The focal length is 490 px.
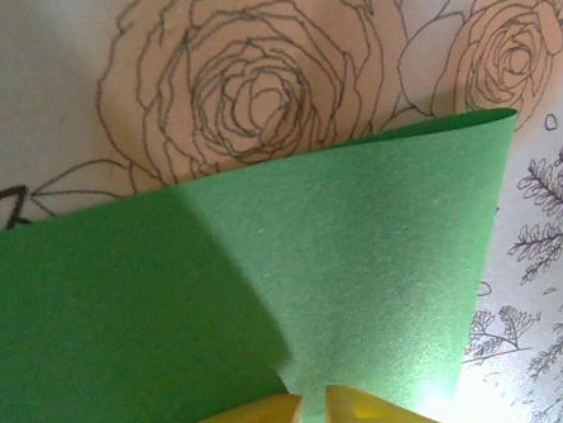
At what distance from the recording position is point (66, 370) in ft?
0.21

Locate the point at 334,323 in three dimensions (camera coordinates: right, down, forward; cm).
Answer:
(0.9, 1.9, 8.3)

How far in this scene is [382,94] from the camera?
0.226 ft

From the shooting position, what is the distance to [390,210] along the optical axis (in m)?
0.08

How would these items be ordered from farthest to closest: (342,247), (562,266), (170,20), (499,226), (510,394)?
(510,394)
(562,266)
(499,226)
(342,247)
(170,20)

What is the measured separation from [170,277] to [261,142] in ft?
0.07

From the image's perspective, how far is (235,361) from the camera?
0.08 metres

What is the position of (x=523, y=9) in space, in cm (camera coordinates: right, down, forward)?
(3.7, -3.1, 7.4)

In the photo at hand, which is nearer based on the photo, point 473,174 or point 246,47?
point 246,47

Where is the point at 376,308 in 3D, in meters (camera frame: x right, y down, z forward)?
(0.017, 0.017, 0.086)

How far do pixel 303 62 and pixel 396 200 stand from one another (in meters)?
0.03

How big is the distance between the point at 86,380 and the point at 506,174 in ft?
0.26

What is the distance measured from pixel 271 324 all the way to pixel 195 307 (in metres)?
0.01

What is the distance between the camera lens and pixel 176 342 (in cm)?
6.9

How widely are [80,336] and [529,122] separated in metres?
0.08

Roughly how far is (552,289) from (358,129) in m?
0.08

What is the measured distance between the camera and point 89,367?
0.06 meters

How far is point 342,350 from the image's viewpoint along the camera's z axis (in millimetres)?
87

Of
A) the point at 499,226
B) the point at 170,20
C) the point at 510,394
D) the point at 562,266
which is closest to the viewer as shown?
the point at 170,20

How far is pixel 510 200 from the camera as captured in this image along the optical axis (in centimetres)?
9.5

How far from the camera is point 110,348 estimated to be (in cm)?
6.5

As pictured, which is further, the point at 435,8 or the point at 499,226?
the point at 499,226
